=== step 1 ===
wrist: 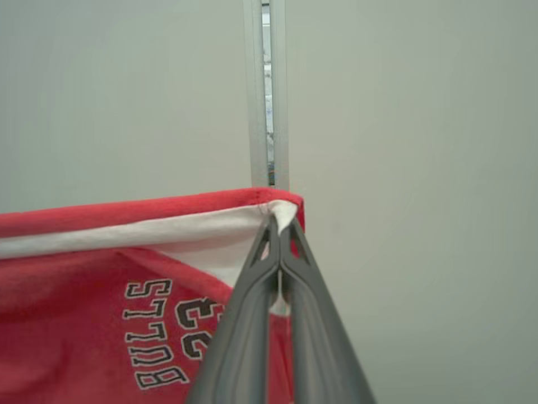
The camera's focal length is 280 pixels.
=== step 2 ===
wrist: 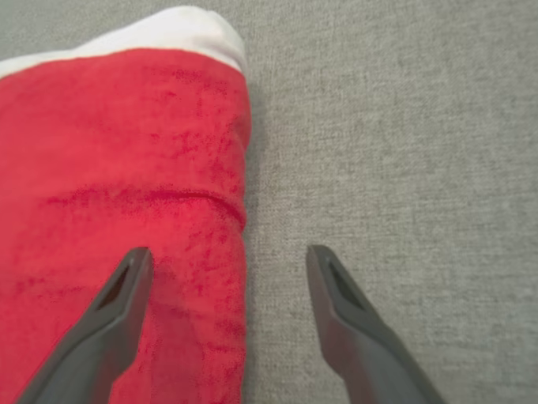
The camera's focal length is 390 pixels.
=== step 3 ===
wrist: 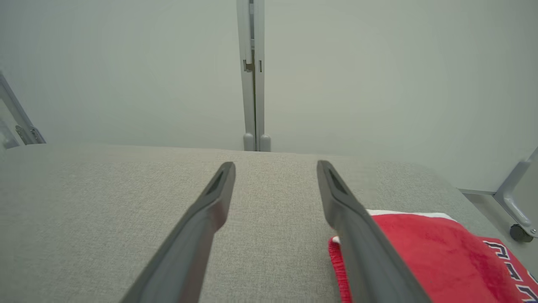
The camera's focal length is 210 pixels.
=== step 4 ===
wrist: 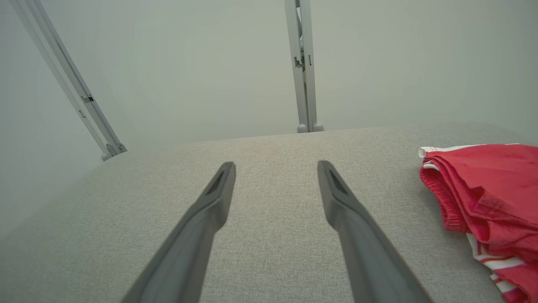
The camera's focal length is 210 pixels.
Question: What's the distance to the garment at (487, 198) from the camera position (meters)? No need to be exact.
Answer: 0.18m.

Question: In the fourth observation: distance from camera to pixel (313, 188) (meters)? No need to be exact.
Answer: Pixel (313, 188) sits about 0.33m away.

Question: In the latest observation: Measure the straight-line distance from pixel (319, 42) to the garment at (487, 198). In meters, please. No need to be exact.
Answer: The distance is about 0.66m.

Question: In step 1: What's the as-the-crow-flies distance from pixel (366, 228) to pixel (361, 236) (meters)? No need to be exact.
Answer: ~0.02m

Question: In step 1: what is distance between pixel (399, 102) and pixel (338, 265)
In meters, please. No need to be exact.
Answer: My estimate is 0.35m.

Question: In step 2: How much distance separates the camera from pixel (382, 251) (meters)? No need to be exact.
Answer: The depth is 0.12m.

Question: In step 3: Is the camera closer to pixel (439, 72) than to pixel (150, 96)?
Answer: Yes.

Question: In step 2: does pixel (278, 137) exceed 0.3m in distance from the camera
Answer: No.

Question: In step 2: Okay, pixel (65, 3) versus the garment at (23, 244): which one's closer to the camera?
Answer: The garment at (23, 244).

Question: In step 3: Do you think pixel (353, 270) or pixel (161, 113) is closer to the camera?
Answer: Going with pixel (353, 270).

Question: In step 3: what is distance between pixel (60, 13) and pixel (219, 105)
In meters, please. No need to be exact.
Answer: About 0.57m, straight-line.

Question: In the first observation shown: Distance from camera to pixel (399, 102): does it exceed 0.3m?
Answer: Yes.

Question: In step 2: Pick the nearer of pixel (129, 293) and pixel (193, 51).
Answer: That's pixel (129, 293).

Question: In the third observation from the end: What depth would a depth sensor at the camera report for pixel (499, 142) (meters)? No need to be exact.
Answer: Roughly 0.12m from the viewpoint.

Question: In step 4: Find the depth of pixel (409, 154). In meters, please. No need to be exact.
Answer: It's 0.36m away.

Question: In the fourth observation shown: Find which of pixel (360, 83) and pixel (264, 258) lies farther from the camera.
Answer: Looks like pixel (360, 83).

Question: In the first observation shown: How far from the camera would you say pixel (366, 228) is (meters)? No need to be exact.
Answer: Looks like 0.58m.

